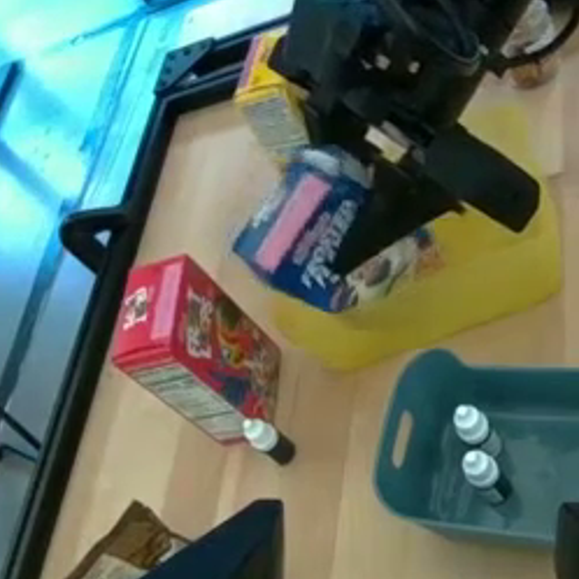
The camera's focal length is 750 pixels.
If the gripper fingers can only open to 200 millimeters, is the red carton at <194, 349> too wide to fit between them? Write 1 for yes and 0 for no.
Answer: 0
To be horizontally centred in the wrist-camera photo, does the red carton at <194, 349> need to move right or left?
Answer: right
